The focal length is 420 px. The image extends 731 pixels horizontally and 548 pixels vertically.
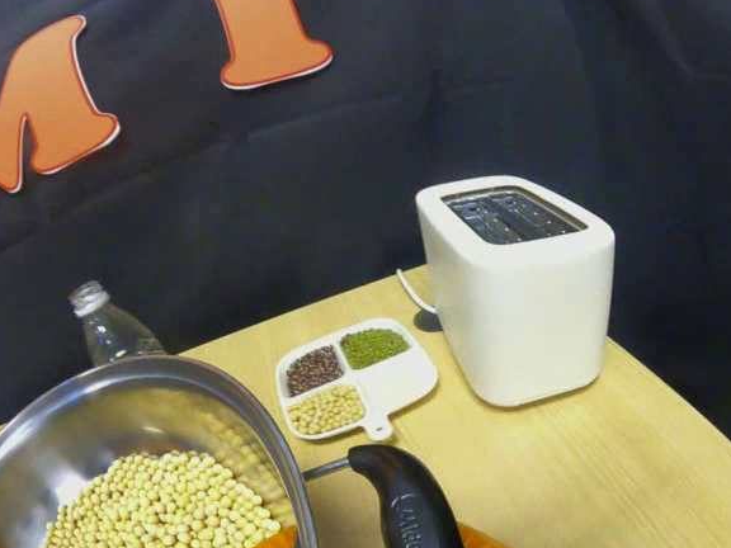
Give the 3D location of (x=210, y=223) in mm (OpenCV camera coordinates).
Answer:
(-216, -86, 540)

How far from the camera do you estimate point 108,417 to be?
0.609 feet

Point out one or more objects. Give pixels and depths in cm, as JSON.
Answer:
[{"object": "pot", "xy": [83, 438], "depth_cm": 18.2}, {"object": "toaster", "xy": [522, 292], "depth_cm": 24.7}]

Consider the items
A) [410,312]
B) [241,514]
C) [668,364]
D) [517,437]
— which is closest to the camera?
[241,514]

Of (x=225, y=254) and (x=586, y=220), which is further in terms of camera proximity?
(x=225, y=254)

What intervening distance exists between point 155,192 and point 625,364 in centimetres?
60.0

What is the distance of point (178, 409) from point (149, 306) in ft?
1.419

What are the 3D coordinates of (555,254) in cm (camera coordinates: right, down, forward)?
(11.9, -1.8, 23.8)

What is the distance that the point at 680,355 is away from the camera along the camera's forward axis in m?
0.528

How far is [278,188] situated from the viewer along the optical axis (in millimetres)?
556

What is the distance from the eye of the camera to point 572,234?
252 millimetres

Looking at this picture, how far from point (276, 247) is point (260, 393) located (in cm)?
26.6

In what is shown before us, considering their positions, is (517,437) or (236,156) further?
(236,156)

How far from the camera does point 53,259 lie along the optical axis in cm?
47.4

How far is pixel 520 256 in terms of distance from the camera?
241 millimetres

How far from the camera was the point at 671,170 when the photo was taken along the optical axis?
451 millimetres

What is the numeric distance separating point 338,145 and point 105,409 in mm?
486

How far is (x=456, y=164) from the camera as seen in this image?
60.4 cm
